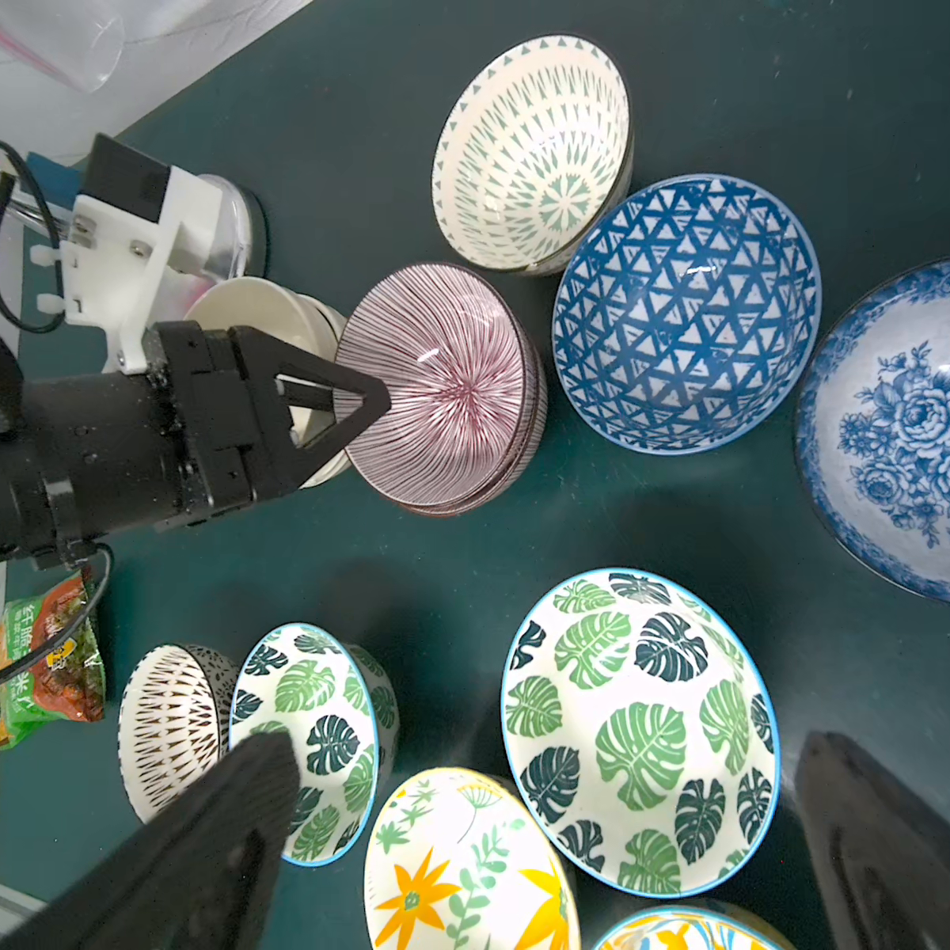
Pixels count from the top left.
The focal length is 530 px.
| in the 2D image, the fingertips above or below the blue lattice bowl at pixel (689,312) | below |
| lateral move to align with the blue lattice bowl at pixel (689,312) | right by 7.4cm |
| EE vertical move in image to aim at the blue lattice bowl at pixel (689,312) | up |
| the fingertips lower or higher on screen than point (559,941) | higher |
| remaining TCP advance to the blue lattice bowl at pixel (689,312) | 20.3cm |
